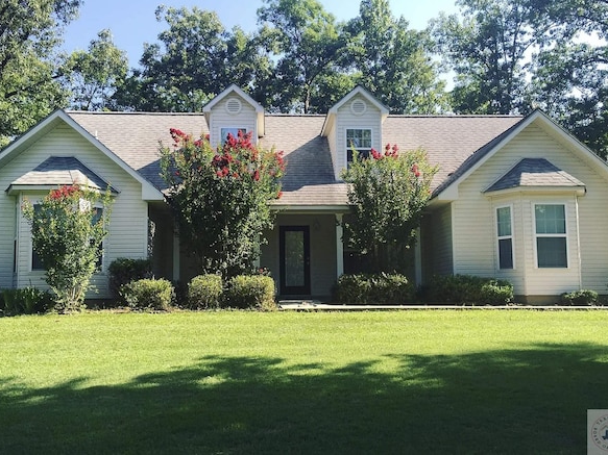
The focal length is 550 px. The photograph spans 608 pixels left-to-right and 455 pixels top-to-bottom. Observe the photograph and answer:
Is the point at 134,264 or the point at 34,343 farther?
the point at 134,264

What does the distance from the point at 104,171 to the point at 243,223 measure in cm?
445

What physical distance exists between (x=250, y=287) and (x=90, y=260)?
368 cm

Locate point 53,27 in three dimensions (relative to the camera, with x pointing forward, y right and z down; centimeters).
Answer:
(2476, -1120, -896)

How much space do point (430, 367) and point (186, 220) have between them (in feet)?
28.4

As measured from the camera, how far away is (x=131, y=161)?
1740 centimetres

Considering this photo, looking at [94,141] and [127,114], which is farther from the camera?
[127,114]

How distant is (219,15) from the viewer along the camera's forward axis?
120 feet

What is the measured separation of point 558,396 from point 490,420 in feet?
3.54

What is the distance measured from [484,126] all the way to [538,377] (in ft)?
52.7

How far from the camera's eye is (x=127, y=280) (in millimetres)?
13981

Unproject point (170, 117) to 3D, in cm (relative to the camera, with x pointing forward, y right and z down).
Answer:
(2018, -487, -403)

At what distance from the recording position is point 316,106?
35.4 m

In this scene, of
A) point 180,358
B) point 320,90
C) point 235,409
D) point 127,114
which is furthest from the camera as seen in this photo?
point 320,90

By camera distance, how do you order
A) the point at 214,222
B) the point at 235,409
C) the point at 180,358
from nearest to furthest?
the point at 235,409, the point at 180,358, the point at 214,222

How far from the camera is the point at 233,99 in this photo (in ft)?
57.3

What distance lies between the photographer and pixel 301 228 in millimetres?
18031

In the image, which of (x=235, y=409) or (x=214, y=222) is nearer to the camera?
(x=235, y=409)

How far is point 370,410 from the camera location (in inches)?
188

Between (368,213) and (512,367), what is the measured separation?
8.32 meters

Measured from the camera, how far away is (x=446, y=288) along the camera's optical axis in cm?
1442

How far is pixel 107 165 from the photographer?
1528 centimetres

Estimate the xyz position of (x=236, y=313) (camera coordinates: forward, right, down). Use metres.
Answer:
(11.67, -1.43, 1.83)
